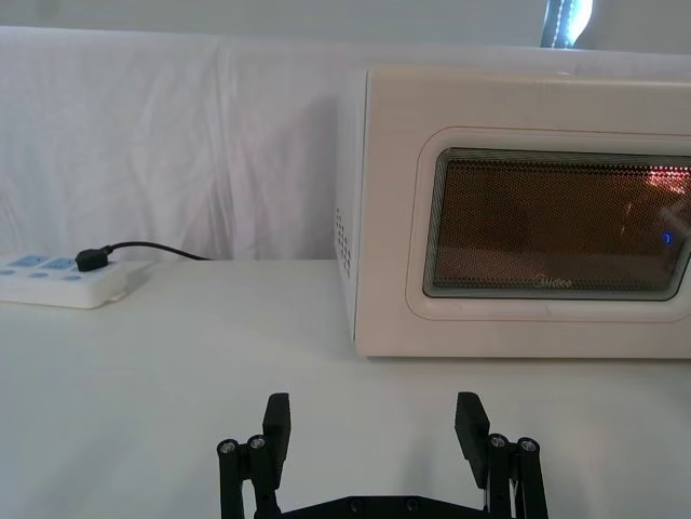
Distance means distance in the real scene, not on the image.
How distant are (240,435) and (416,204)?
21.5cm

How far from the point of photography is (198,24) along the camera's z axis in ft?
2.449

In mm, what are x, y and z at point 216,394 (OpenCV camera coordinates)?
(-109, 110, 351)

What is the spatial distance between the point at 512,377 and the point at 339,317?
7.40 inches

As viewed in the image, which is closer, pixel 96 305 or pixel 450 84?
pixel 450 84

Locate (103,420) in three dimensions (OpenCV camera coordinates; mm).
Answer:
(-184, 120, 318)

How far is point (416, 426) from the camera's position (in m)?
0.323

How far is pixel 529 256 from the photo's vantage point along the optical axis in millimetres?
363

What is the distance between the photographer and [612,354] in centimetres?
40.2

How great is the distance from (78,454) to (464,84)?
0.368 meters

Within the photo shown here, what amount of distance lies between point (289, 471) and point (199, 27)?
2.475 ft

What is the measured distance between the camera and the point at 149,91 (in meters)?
0.589

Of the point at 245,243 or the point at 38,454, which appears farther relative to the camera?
the point at 245,243

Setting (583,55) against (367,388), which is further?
(583,55)

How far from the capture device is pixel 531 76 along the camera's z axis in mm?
306

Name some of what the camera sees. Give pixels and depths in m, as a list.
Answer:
- white power strip (54, 281): 0.468 m
- door (561, 227): 0.354 m

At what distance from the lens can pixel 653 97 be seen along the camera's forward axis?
31.1 centimetres

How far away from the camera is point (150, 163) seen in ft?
2.048
